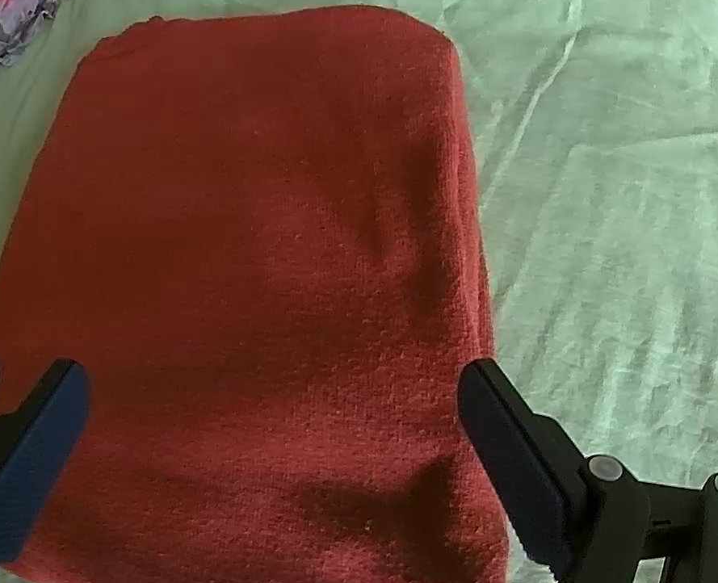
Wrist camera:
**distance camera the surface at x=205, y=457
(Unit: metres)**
About 0.149 m

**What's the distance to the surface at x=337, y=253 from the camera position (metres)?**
About 0.162 m

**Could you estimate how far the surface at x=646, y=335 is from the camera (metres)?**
About 0.172 m

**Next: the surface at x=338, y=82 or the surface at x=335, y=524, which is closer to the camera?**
The surface at x=335, y=524

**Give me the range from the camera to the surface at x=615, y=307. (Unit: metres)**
About 0.178 m

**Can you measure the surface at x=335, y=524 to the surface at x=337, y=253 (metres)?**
About 0.086 m

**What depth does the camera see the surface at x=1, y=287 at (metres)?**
About 0.180 m

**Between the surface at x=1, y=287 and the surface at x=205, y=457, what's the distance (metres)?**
About 0.126 m

